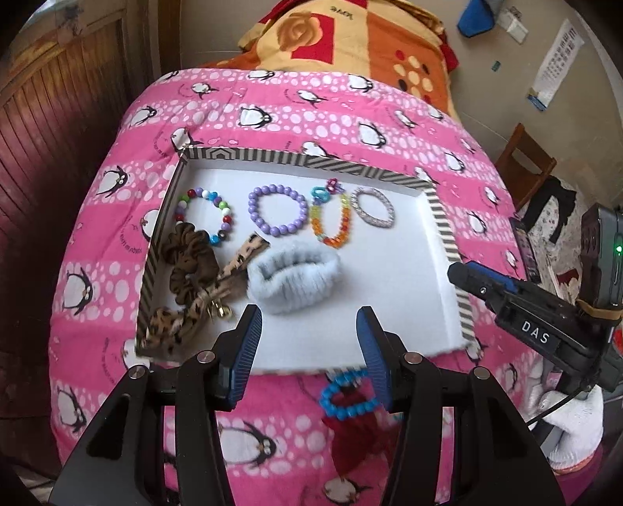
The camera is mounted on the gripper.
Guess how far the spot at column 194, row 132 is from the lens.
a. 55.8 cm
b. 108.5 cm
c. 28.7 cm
c.

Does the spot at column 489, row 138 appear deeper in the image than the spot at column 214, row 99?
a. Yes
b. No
a.

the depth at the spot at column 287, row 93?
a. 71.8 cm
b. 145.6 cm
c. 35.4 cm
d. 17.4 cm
c.

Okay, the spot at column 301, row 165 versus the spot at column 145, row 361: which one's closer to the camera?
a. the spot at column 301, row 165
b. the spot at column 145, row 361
b.

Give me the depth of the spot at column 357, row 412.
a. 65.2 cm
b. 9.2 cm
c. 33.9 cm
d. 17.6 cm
d.

